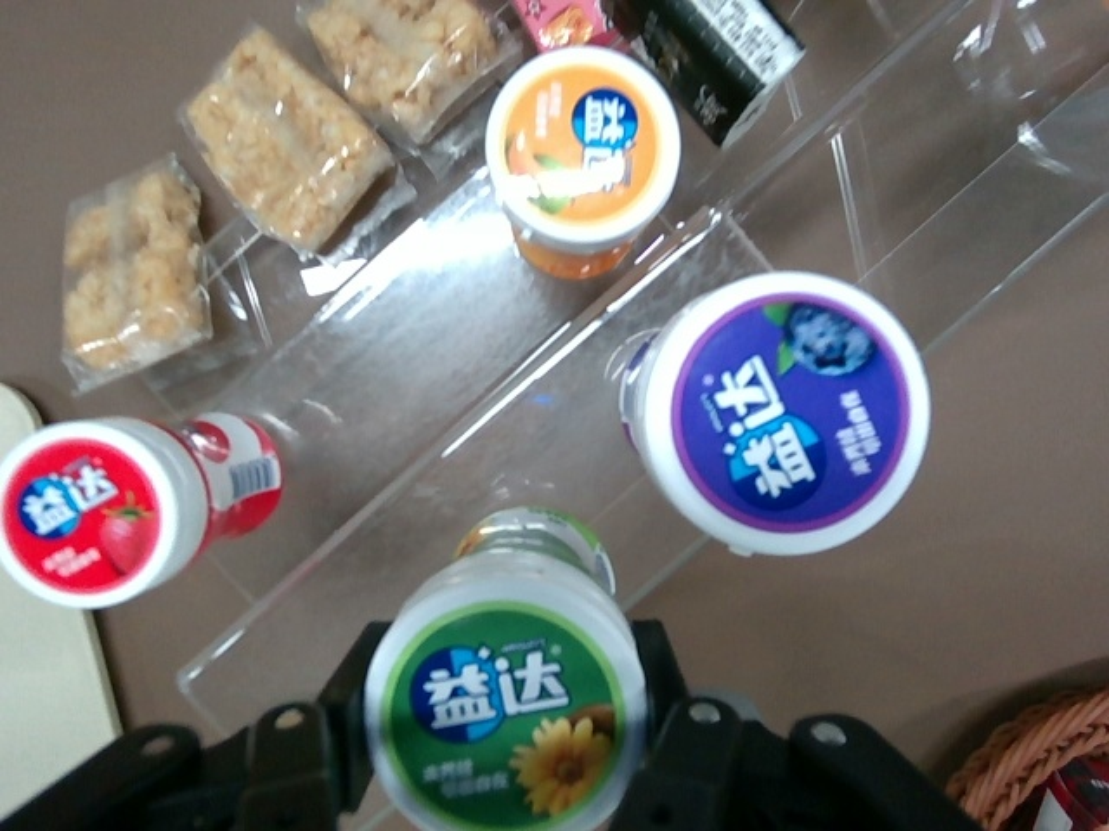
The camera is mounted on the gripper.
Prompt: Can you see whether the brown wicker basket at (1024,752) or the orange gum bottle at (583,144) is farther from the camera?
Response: The brown wicker basket

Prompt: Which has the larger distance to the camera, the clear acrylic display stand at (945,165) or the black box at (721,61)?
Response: The clear acrylic display stand

